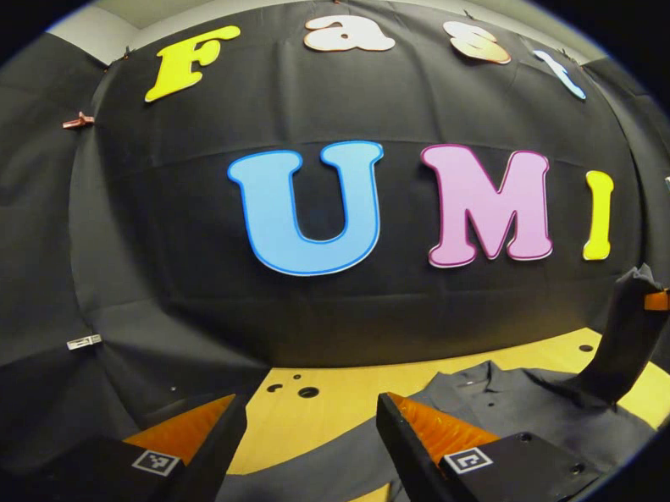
point column 274, row 286 depth (from camera) - 0.61 m
point column 288, row 354 camera depth - 0.66 m
point column 165, row 275 z distance from camera - 0.60 m
Euclidean distance point column 329, row 375 to point column 166, row 375 - 0.46 m
depth of point column 475, row 244 - 0.56 m
depth to point column 166, row 375 - 0.56 m
point column 362, row 383 depth from viewpoint - 0.59 m
